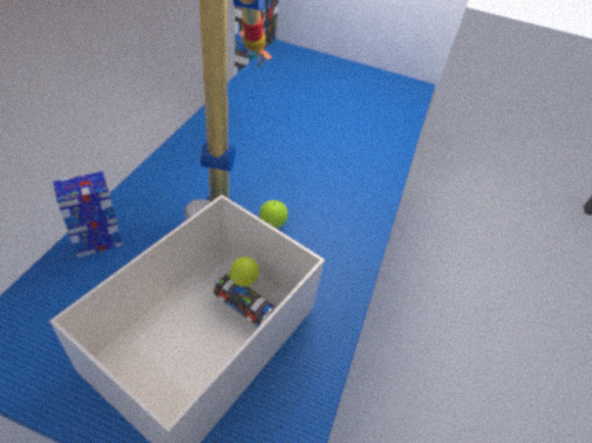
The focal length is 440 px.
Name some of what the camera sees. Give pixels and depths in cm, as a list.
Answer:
- can (243, 301): 89.6 cm
- box (88, 213): 91.6 cm

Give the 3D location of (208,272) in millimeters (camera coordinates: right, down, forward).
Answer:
(-194, 112, 994)

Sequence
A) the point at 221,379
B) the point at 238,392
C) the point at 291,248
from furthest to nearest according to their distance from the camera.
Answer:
the point at 291,248, the point at 238,392, the point at 221,379

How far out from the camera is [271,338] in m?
0.805

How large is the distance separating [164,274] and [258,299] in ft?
0.637

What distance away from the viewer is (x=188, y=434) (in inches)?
27.20

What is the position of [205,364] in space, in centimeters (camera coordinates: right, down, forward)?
(-17.0, 26.8, 85.3)

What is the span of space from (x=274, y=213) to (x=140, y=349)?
1.333 ft

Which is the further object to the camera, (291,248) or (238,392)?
(291,248)

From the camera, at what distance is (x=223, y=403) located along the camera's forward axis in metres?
0.762

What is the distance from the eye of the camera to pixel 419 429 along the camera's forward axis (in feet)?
4.735

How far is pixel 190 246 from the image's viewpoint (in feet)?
3.013

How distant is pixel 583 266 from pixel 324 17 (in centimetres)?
160.1

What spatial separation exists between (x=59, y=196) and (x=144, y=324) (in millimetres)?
299

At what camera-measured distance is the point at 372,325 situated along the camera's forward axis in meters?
1.683

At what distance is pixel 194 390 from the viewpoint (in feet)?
2.686

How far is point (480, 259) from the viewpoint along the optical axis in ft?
6.441

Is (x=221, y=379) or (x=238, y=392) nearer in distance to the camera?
(x=221, y=379)
